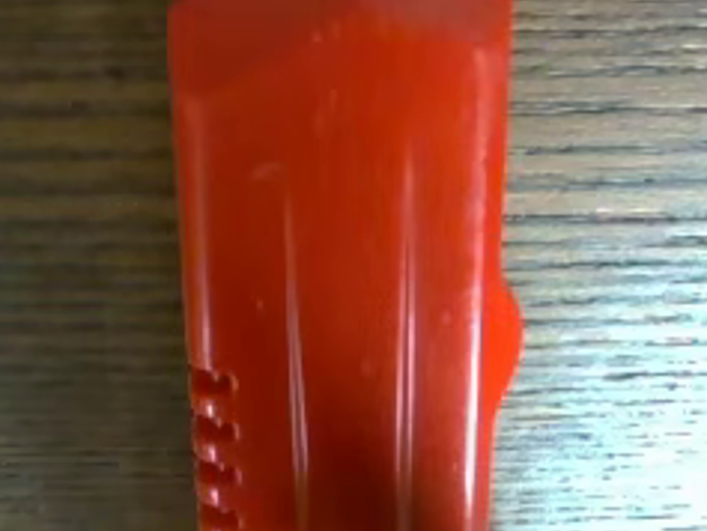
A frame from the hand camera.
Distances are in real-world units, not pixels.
Between point column 55, row 168 and point column 547, row 529, the distance is 5.6 cm.
As far as I can tell, point column 496, row 153 is 6.9 cm from the camera.
The range from the camera to point column 329, row 156 is 6.7 cm.
Of point column 457, row 73 and point column 547, row 529, the one in front from the camera's view is point column 457, row 73.
The real-world distance between point column 329, row 156 and point column 535, row 278 is approximately 2.5 cm.
Point column 55, row 168 lies at roughly 7.7 cm from the camera.
